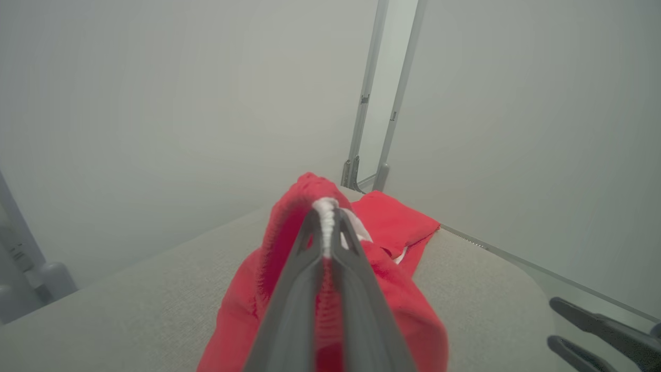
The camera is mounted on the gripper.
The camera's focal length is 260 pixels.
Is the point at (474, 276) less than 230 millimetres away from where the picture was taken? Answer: No
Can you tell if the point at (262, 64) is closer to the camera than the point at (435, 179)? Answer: Yes
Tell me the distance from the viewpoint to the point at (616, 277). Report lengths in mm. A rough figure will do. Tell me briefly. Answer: Seen from the camera, the point at (616, 277) lies at a depth of 709 millimetres.
